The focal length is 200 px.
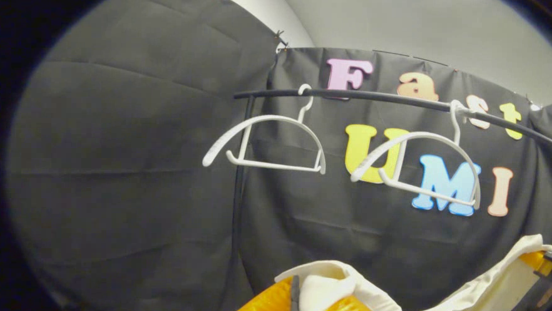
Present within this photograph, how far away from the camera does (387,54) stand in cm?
102.5

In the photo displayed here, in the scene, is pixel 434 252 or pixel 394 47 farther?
pixel 394 47

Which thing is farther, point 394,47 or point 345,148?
point 394,47

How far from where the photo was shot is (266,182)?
1.08 meters

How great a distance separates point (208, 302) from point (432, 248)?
49.64 inches

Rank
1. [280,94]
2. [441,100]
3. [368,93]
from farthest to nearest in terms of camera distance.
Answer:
[441,100] > [280,94] > [368,93]

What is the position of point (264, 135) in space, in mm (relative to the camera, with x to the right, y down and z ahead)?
(-67, -127, 1126)

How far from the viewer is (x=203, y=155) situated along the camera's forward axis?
90.4 centimetres

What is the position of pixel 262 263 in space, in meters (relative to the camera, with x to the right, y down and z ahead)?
(-0.099, 0.713, 1.017)

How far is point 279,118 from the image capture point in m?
0.35

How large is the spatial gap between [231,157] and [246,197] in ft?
2.88

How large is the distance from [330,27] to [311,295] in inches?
131.00

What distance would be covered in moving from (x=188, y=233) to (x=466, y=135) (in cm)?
148.3

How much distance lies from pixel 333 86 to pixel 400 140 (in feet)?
3.43

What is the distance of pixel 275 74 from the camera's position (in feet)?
4.15

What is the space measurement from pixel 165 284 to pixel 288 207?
0.81 metres

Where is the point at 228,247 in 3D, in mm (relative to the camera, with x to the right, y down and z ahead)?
(-284, 571, 984)

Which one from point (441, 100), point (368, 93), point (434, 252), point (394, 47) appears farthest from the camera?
point (394, 47)

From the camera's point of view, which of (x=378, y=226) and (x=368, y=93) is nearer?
(x=368, y=93)

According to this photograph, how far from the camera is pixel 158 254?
67.4 cm

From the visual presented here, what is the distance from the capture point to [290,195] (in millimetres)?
1014

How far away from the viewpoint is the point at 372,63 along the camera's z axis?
3.417 feet

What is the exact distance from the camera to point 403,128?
866 millimetres
